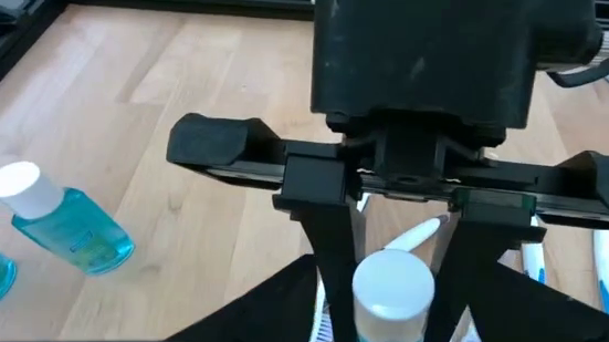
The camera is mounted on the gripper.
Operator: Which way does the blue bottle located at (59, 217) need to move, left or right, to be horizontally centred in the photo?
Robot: Right.
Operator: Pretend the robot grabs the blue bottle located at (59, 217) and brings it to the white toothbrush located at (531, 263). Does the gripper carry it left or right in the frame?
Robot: Right.
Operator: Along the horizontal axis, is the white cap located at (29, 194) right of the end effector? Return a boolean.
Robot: False
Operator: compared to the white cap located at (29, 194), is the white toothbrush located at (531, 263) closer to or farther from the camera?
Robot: Farther.
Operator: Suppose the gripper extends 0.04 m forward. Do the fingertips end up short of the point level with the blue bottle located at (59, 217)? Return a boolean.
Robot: True
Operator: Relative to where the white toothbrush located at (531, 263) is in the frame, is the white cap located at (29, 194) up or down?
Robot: Up.
